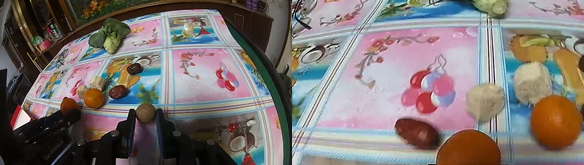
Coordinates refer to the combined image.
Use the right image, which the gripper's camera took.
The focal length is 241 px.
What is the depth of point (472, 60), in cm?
18.7
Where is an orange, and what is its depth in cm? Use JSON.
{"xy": [469, 160], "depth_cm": 10.0}
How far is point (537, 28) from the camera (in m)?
0.217
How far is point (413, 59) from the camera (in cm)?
19.1
